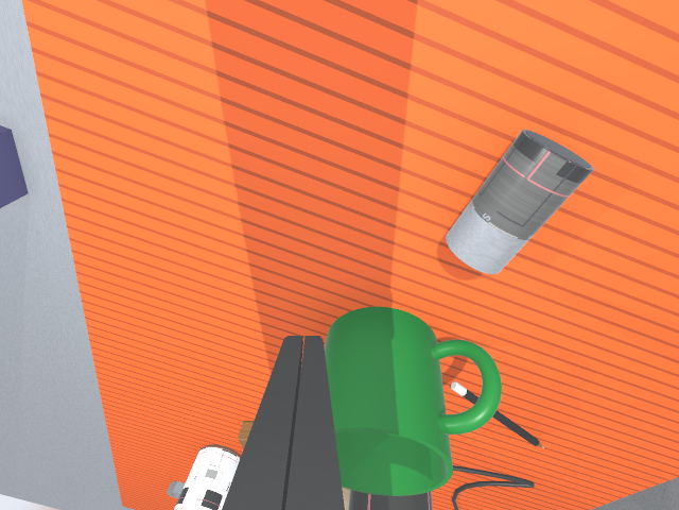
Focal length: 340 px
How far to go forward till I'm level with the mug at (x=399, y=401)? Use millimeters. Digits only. 25
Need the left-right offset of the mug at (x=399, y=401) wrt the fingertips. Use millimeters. right 43
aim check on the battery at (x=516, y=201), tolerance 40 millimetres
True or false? False
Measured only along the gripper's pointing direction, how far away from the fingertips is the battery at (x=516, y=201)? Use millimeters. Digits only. 60
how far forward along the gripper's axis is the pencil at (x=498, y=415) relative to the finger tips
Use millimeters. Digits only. 70
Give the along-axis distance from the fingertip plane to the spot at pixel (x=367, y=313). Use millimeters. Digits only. 88
